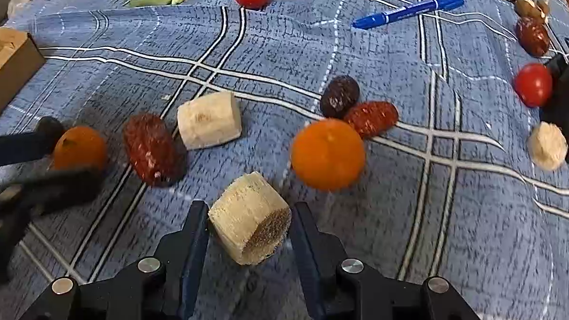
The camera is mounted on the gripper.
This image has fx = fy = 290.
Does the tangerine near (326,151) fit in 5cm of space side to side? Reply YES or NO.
YES
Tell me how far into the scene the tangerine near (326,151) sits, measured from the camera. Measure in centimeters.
I'd estimate 12.0cm.
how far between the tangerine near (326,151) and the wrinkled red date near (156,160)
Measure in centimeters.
My estimate is 8.1cm.
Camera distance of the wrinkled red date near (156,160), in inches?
The wrinkled red date near (156,160) sits about 5.5in away.
